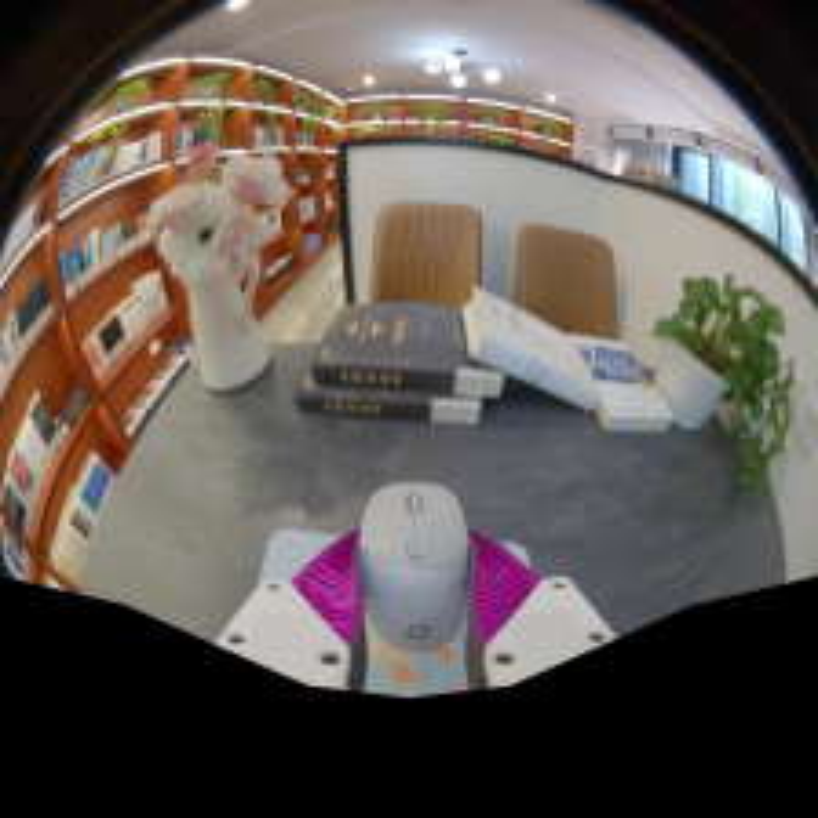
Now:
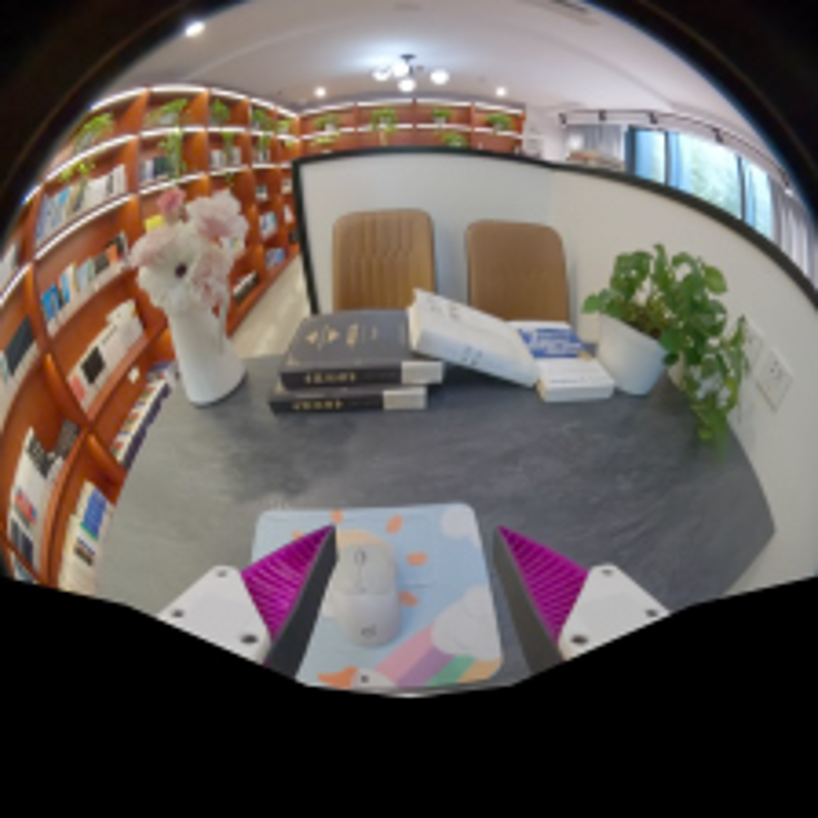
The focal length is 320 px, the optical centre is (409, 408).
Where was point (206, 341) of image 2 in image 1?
[228, 319]
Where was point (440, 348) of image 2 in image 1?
[502, 358]
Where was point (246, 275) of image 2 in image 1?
[281, 258]
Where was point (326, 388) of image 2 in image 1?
[364, 390]
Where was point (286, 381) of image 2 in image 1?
[318, 376]
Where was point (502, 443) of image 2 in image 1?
[560, 474]
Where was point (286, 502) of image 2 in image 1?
[306, 520]
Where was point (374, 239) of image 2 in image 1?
[420, 231]
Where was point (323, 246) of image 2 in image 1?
[364, 234]
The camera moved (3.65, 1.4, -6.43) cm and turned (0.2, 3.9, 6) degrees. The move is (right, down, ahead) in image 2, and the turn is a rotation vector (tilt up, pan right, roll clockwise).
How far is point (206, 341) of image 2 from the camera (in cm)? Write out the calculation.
In image 1: (228, 319)
Lens distortion: too large to triangulate
Estimated depth ≈ 43.8 cm
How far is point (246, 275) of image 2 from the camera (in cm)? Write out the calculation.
In image 1: (281, 258)
Lens distortion: too large to triangulate
Estimated depth ≈ 269.2 cm
